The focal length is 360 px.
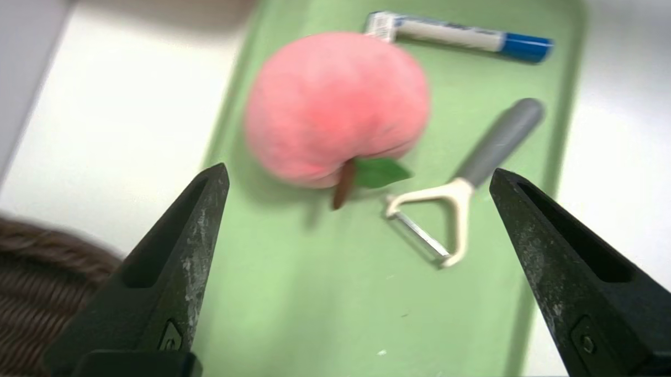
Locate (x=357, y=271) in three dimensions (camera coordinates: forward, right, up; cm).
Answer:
(27.4, 1.7, -6.4)

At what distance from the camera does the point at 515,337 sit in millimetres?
261

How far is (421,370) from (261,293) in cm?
13.3

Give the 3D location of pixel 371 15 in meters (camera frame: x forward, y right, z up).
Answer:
(0.286, 0.029, 0.139)

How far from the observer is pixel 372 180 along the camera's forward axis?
24.8 centimetres

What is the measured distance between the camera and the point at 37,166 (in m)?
0.30

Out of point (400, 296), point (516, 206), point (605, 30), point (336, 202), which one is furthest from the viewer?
point (605, 30)

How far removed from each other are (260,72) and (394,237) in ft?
0.51

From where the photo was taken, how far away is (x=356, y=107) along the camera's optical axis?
20.6 cm

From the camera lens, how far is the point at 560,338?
0.278 feet

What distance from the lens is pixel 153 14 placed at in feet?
1.05

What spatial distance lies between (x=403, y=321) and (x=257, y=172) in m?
0.16

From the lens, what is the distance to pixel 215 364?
0.27 metres

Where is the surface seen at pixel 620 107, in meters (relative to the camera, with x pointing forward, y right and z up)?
(0.286, 0.230, 0.065)

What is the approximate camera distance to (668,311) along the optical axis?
0.222ft

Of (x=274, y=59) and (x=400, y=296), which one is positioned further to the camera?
(x=400, y=296)

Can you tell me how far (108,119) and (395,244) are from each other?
0.27 meters

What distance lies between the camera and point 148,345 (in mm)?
65

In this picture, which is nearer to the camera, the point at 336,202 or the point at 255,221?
the point at 336,202

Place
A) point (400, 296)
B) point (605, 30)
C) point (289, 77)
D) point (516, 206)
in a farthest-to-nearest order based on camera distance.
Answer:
point (605, 30), point (400, 296), point (289, 77), point (516, 206)

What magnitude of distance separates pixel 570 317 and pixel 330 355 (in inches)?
8.48

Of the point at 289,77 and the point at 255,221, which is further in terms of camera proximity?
the point at 255,221

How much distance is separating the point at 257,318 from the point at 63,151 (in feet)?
0.73
